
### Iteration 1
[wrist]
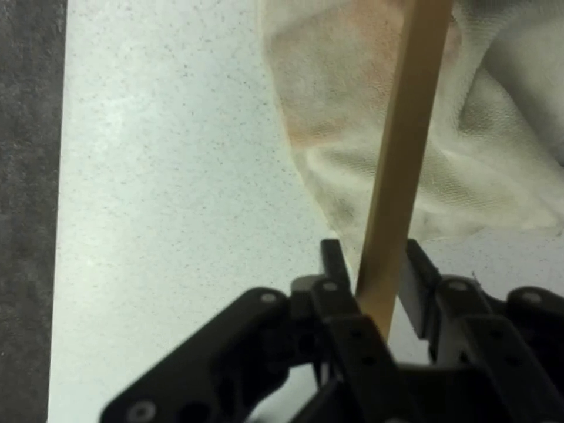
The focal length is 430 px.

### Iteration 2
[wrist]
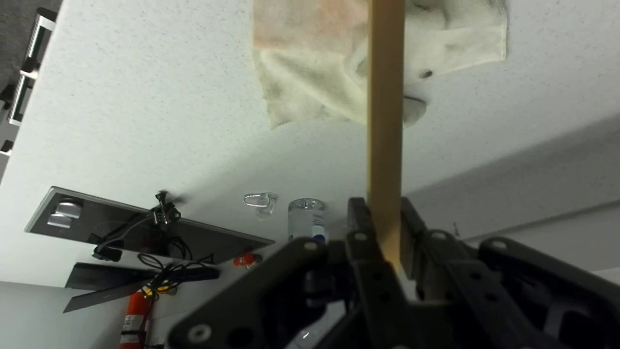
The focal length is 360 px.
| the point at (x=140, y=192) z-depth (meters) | 0.690 |
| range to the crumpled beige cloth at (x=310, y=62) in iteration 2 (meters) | 0.393 |
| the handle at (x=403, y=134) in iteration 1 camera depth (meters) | 0.147 |
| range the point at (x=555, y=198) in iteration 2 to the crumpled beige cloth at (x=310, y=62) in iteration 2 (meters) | 0.425 |
